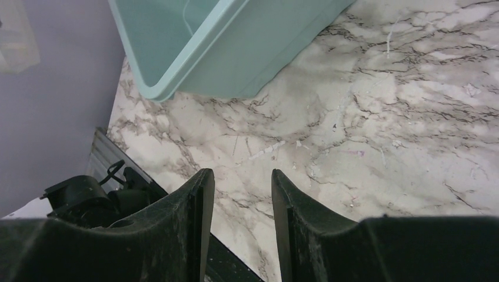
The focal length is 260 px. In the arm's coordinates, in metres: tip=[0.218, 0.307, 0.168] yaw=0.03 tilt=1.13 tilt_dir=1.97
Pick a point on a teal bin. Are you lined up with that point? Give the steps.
Teal bin: at (210, 47)
Going straight down, the gripper lands at: (336, 174)
Offset right in the picture ≈ -0.041 m
Offset up in the picture ≈ 0.098 m
Picture right, in the arm's axes = (cos(yaw), sin(yaw)) = (cos(0.03), sin(0.03)) = (1.000, 0.030)
Picture up, in the arm's axes = (-sin(yaw), cos(yaw)) = (-0.030, 1.000)
Move = offset right × picture right + offset up × picture up = -0.041 × (1.000, 0.030) + 0.098 × (-0.030, 1.000) = (-0.044, 0.097) m
Target = tip + move = (0.218, 0.307) + (-0.044, 0.097) = (0.174, 0.404) m
Length of the move = √((-0.044)² + 0.097²) = 0.107 m
Lined up (within 0.02 m)? 0.107 ≥ 0.02, so no
